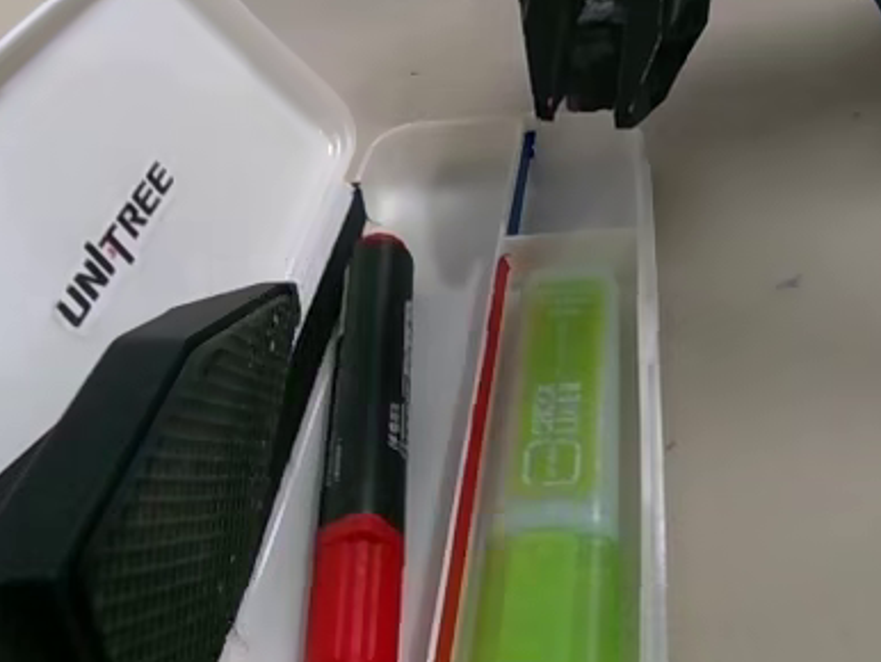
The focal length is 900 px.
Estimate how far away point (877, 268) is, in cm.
23.0
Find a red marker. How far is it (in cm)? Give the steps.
Position in the image: (357, 512)
Edges: (324, 473), (406, 478)
Apparent size = sqrt((406 - 324)^2 + (478 - 473)^2) = 82 px
Actual size: about 1.8 cm
Depth = focal length * actual size / apparent size = 900 * 1.8 / 82 = 19.8 cm
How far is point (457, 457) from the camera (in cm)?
20.3
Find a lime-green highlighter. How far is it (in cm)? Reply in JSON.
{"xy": [546, 537], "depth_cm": 18.2}
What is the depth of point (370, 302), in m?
0.23
